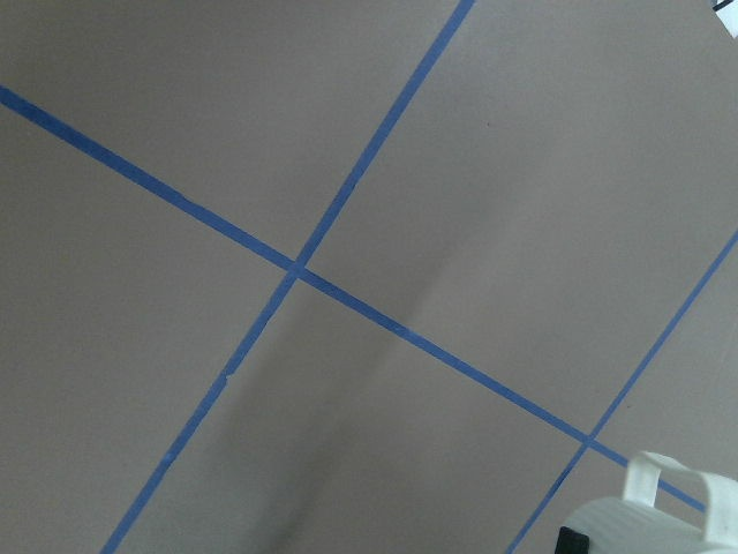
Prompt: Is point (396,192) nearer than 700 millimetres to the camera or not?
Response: yep

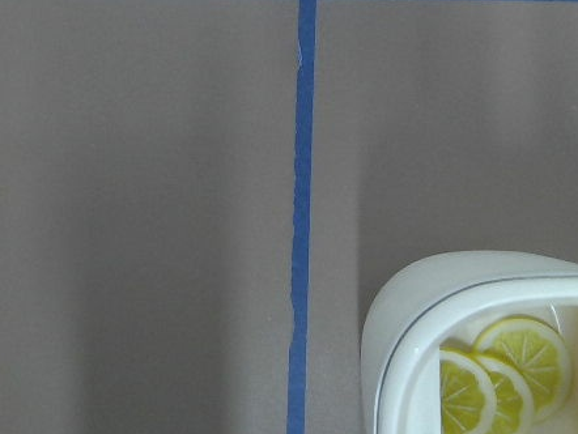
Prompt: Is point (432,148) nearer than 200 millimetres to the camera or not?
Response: nope

